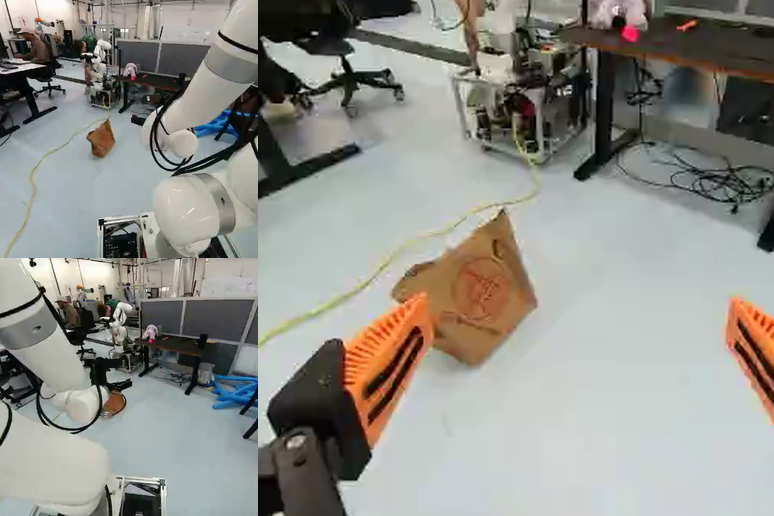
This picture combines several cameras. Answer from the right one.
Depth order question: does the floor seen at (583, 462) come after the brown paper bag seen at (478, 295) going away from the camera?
No
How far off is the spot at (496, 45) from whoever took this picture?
The camera is 158.1 cm from the spot at (496, 45).
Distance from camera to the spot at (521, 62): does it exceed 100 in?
No
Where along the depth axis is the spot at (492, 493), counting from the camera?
The spot at (492, 493) sits about 89.0 cm away.
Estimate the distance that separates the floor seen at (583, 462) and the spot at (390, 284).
85.7 cm or so.
